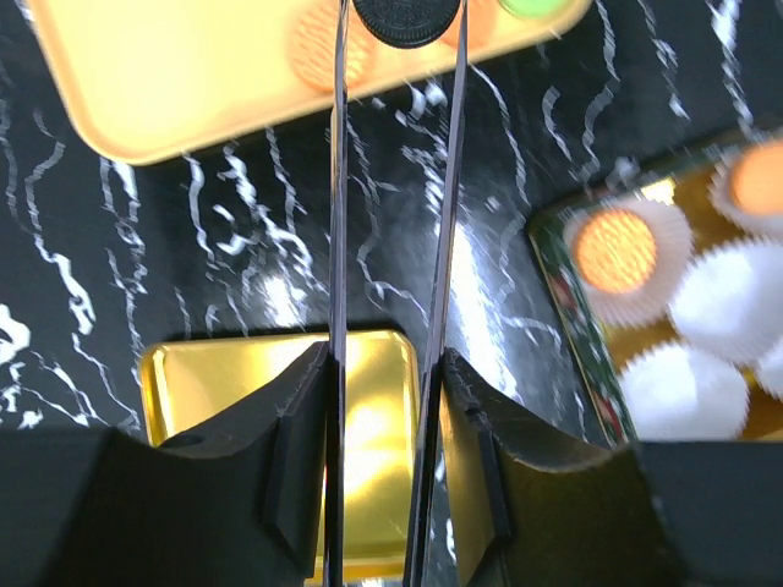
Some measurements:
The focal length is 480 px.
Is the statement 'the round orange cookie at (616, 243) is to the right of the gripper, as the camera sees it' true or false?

True.

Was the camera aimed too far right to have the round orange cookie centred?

No.

